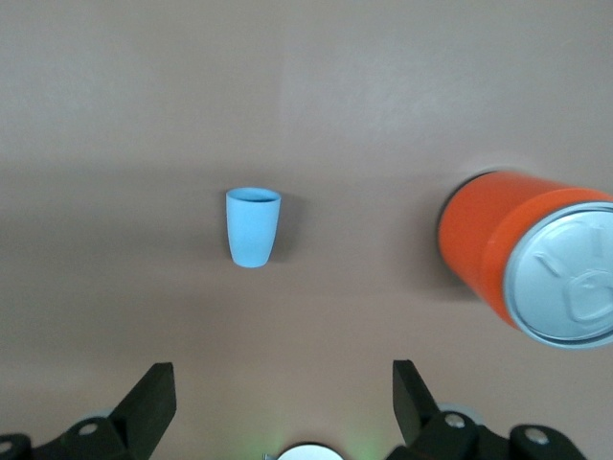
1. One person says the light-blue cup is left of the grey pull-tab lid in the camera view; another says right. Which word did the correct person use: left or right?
left
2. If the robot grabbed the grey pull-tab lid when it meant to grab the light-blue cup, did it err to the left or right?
right
